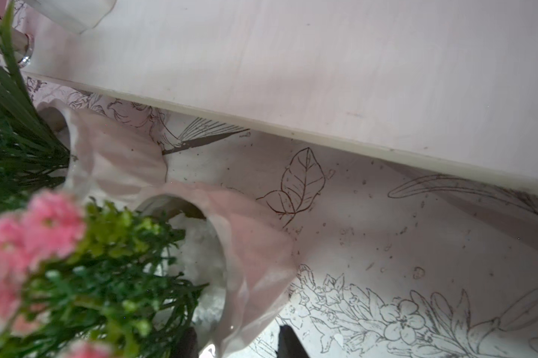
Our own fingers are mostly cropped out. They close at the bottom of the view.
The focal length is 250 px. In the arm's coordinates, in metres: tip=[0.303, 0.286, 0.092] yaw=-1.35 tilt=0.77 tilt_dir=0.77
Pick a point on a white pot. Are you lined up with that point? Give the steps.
White pot: at (116, 158)
Spot straight below the gripper: (294, 300)
Error right in the image ≈ -0.113 m
Error up in the image ≈ 0.091 m
Image right, in the arm's axes = (cos(yaw), sin(yaw)) = (cos(-1.35), sin(-1.35)) = (0.219, -0.976)
Image up, in the arm's axes = (-sin(yaw), cos(yaw)) = (0.976, 0.219)
Move = error right × image right + error up × image up = -0.113 × (0.219, -0.976) + 0.091 × (0.976, 0.219) = (0.064, 0.130) m
Target = tip + move = (0.303, 0.286) + (0.064, 0.130) = (0.367, 0.416) m
Distance to move = √(0.064² + 0.130²) = 0.145 m
Lined up (within 0.02 m)? 0.145 ≥ 0.02, so no
